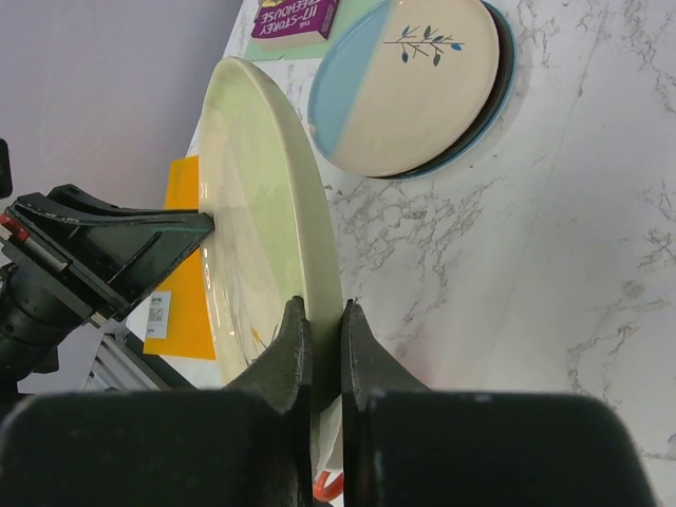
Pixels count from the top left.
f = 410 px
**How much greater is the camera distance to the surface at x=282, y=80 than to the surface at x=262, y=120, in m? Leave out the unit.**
0.415

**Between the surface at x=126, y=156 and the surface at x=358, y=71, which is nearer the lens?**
surface at x=358, y=71

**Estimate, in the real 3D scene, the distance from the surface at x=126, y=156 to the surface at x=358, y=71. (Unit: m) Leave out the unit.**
0.452

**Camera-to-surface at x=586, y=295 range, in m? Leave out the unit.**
0.314

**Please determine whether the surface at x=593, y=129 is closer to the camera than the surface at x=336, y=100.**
Yes

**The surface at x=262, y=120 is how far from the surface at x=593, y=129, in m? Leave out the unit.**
0.293

